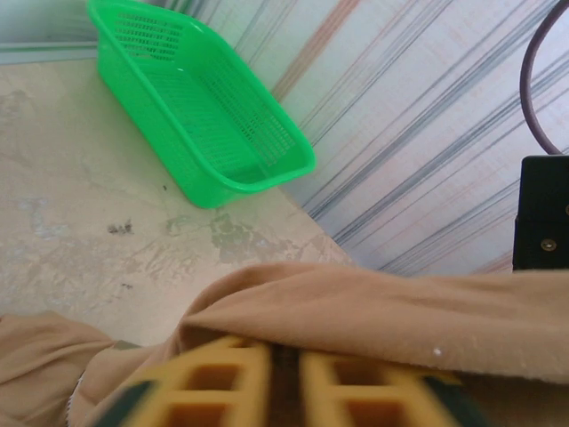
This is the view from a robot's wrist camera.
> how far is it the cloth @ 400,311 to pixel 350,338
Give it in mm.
about 13 millimeters
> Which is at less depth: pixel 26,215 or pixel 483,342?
pixel 483,342
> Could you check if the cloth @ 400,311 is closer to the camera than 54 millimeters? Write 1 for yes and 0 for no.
0
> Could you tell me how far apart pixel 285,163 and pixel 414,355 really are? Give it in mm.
about 578 millimeters
